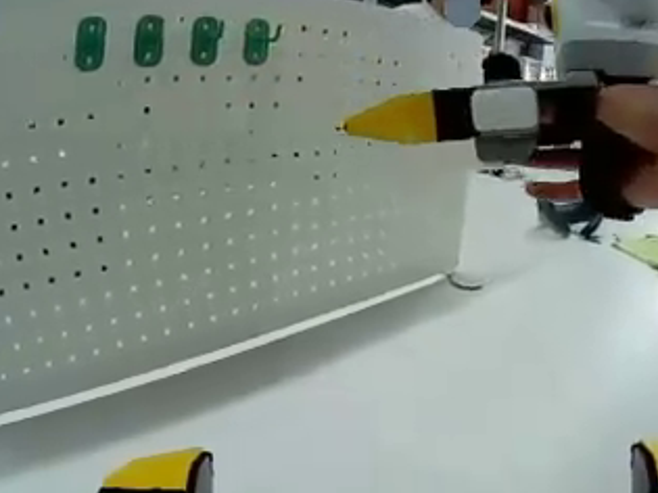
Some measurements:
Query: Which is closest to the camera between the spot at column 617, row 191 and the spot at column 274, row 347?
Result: spot at column 617, row 191
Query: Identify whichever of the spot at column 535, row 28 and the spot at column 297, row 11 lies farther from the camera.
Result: spot at column 535, row 28
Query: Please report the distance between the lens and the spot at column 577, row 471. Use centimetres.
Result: 28.4
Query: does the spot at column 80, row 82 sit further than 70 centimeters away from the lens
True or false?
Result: False.
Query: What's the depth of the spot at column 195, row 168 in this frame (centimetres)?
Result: 38.6
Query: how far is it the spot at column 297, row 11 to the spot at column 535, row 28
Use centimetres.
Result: 447.7
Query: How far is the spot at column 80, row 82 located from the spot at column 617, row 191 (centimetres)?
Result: 39.4
